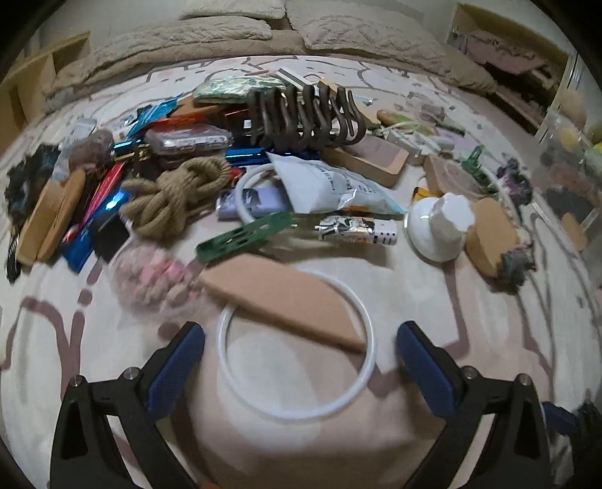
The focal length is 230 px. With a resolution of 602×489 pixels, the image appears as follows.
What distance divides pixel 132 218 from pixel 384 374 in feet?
0.554

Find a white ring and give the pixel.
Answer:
(370, 338)

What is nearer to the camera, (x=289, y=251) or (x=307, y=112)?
(x=289, y=251)

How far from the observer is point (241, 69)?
0.362 metres

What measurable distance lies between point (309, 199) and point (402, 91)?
0.502m

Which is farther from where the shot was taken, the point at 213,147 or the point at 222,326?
the point at 213,147

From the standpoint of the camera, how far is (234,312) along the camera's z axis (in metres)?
0.117

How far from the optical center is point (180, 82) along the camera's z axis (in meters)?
0.328

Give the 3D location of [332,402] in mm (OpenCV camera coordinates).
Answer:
(16, 69, 94)

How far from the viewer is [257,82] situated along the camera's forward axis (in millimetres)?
195

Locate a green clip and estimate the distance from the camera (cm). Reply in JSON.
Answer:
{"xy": [244, 235], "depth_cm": 11.5}

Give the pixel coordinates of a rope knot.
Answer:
(177,191)

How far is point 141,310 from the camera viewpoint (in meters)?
0.110

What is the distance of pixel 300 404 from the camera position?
9.3 cm

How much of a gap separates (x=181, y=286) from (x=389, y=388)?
0.396 feet

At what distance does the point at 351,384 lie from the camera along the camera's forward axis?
0.327ft

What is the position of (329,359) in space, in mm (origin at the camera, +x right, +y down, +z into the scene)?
(15, 50, 107)

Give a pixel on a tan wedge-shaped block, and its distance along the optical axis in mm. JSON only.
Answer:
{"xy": [285, 297], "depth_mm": 108}

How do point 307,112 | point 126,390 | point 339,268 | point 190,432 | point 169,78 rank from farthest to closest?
point 169,78
point 307,112
point 339,268
point 190,432
point 126,390

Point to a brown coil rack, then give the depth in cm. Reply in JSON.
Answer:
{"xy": [304, 116], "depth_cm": 16.1}

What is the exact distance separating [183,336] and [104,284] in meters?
0.083

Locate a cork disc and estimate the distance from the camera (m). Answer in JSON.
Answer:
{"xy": [493, 233], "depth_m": 0.133}

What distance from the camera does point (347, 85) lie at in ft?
1.147
